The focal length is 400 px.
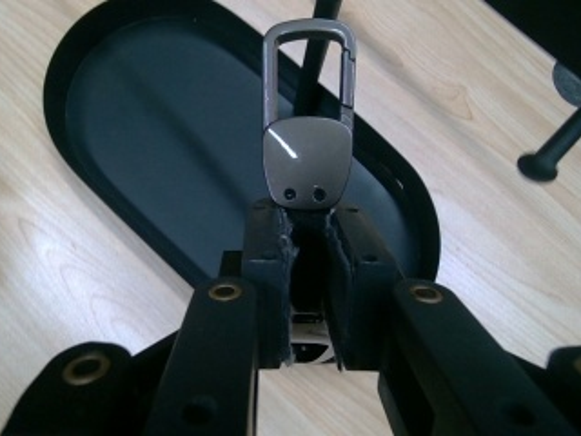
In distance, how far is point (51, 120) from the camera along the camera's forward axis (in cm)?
25.7

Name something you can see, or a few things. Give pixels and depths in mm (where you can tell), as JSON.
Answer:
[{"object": "hook peg", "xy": [563, 137], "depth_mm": 94}, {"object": "silver carabiner key clip", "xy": [307, 137]}, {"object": "tray", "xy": [158, 137], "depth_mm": 280}]

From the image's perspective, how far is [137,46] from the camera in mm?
290

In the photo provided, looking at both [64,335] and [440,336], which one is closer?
[440,336]

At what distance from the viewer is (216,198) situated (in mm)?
277

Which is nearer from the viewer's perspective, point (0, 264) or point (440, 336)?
point (440, 336)

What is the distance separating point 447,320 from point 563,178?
301mm

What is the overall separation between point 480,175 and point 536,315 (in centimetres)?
10.6

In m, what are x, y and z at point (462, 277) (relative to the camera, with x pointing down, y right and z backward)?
(0.042, 0.121, -0.285)

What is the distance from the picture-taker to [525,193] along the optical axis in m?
0.30

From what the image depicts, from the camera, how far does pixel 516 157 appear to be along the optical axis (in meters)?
0.30

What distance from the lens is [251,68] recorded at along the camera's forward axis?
29.3cm

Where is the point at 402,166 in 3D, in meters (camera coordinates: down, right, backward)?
(-0.035, 0.075, -0.269)

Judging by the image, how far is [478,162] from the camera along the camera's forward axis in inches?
11.86

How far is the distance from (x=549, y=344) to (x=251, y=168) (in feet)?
0.79

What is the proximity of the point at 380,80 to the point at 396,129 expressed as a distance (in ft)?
0.14

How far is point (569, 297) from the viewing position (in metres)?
0.29

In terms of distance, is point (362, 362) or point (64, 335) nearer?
point (362, 362)
